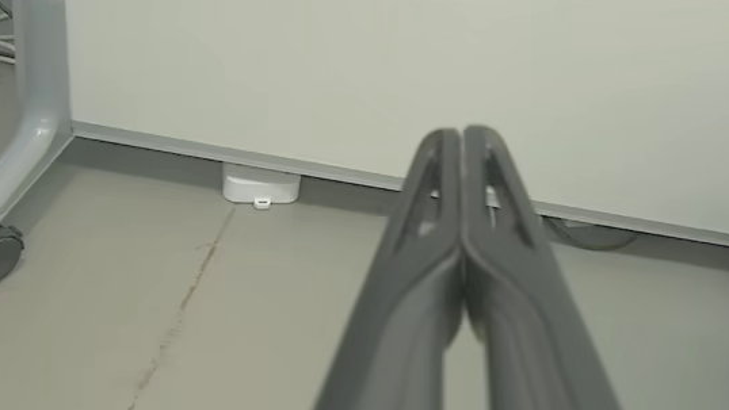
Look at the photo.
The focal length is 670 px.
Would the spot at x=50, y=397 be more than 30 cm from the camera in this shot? Yep.
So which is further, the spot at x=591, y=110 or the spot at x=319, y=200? spot at x=319, y=200
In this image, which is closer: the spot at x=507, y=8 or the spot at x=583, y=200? spot at x=507, y=8
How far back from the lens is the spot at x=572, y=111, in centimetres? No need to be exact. 74
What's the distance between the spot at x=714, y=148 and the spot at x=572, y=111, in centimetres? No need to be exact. 19
